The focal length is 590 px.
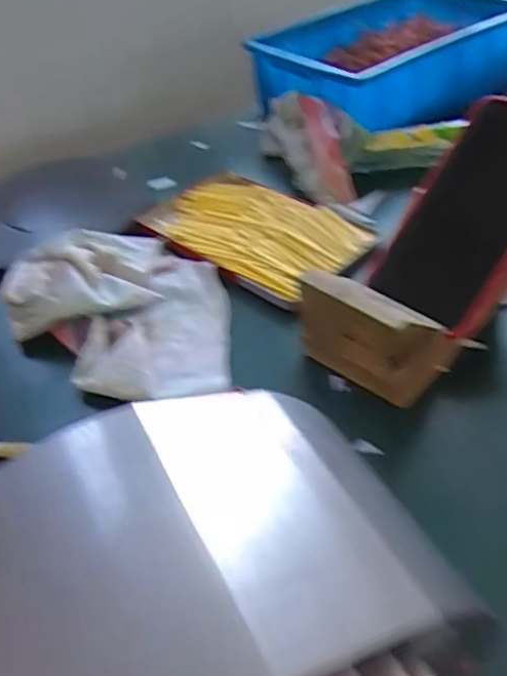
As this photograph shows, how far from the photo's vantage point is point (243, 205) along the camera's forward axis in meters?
0.541

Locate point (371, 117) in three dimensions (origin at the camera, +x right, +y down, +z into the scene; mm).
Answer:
(122, -229, 601)

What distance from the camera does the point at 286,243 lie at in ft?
1.641

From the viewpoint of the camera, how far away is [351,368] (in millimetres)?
381

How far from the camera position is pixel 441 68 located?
0.599 meters

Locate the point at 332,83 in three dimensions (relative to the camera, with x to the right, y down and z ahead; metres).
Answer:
(0.077, -0.249, 0.566)

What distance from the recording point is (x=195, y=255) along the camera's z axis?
0.497 metres

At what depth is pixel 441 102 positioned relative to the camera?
2.090 feet

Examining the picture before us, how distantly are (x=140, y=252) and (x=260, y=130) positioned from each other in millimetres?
266

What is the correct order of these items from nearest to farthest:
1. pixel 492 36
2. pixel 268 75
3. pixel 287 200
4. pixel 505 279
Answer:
pixel 505 279
pixel 287 200
pixel 492 36
pixel 268 75

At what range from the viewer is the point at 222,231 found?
517 mm

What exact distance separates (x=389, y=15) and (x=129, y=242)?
490 millimetres

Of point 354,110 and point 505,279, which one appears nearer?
point 505,279

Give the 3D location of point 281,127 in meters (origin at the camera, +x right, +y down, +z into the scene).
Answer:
(0.029, -0.217, 0.601)

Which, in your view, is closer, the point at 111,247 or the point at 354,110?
the point at 111,247

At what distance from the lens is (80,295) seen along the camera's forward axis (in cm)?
45.5

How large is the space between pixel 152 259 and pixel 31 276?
0.096m

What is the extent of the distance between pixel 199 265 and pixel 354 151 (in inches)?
7.51

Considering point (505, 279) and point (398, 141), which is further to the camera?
point (398, 141)

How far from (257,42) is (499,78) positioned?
278 millimetres

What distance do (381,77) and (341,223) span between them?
167mm

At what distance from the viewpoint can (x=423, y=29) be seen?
2.206 feet

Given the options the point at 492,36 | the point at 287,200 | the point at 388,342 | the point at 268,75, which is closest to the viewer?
the point at 388,342
